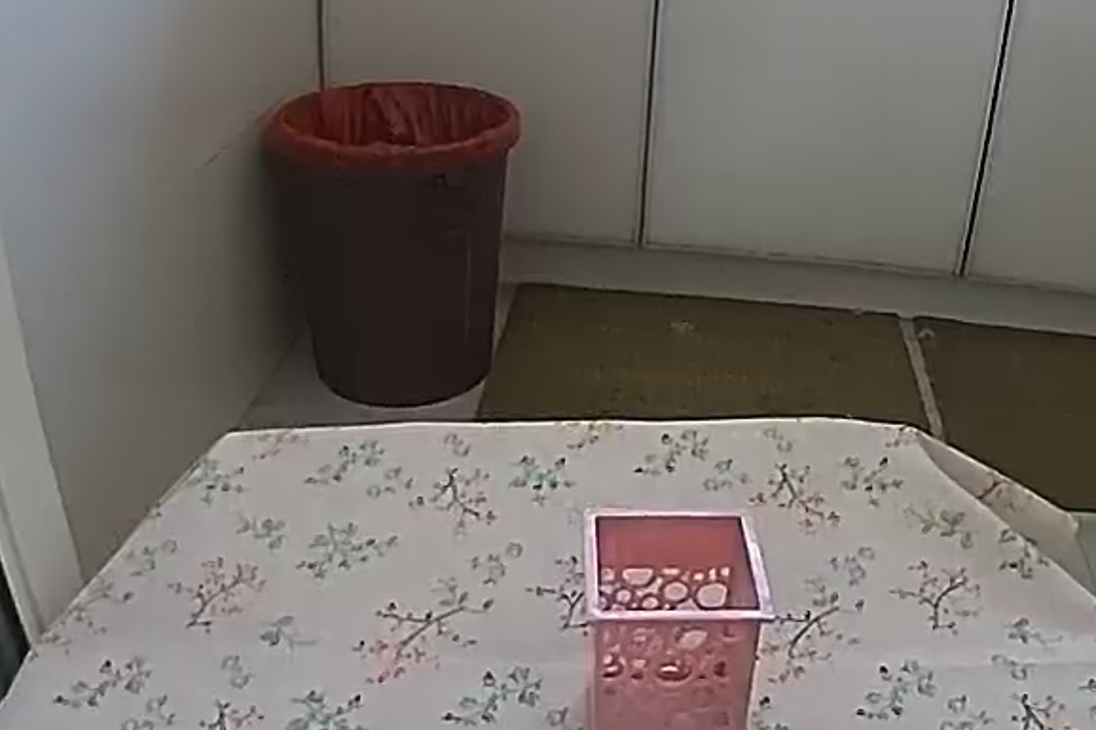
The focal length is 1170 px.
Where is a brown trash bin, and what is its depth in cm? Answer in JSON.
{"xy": [385, 169], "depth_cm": 109.5}
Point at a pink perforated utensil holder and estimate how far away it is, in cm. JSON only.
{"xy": [679, 691], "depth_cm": 50.2}
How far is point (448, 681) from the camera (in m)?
0.573
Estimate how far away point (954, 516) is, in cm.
70.7
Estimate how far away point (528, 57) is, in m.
1.322
